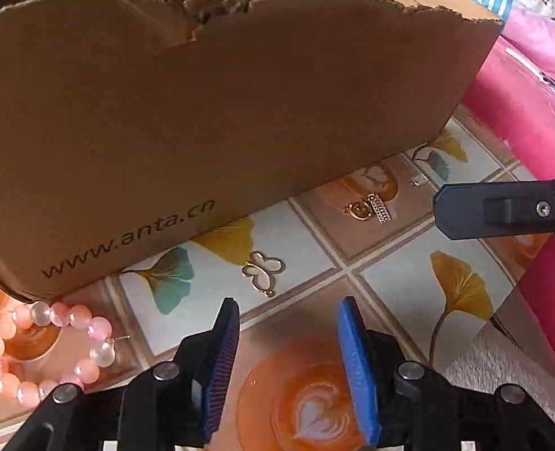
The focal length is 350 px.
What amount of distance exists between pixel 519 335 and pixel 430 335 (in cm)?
30.4

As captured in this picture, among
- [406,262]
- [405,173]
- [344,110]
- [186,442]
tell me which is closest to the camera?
[186,442]

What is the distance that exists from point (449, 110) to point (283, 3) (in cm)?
19.5

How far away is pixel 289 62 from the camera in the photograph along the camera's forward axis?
0.10 meters

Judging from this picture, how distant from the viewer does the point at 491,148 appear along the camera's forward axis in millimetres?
272

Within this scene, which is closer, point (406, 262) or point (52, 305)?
point (52, 305)

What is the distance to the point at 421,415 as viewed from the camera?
0.200 feet

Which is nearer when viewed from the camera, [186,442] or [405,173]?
[186,442]

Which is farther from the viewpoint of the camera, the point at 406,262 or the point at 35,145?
the point at 406,262

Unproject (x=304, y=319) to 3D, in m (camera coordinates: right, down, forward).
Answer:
(0.012, 0.040, 0.143)

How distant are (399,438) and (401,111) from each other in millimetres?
168

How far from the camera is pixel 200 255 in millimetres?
151

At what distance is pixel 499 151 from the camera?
27.4cm

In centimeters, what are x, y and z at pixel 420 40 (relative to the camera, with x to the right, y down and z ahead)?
(6.5, -8.5, 13.1)

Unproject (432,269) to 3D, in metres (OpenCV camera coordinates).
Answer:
(0.084, 0.024, 0.173)

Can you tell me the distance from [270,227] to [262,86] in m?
0.08

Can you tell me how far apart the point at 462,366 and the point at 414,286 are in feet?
0.21

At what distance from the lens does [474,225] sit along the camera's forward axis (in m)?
0.10

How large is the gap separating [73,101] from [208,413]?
0.08 m

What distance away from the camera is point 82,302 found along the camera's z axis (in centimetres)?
12.5

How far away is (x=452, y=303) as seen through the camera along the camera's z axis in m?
0.16

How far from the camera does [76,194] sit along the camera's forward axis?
93 mm

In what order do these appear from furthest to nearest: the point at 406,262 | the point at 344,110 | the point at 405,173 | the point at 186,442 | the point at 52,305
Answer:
the point at 405,173 → the point at 406,262 → the point at 344,110 → the point at 52,305 → the point at 186,442
